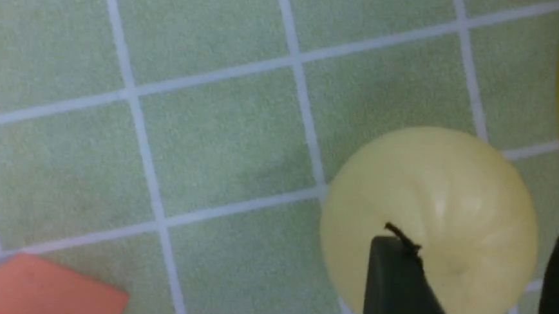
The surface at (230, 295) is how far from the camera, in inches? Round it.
About 7 in.
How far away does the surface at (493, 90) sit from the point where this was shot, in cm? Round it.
About 17 cm.
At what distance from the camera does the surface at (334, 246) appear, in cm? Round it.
About 15 cm.
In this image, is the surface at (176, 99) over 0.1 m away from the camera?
Yes.
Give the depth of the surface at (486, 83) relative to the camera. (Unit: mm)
About 171 mm.
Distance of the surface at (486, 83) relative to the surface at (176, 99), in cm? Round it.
About 9 cm.
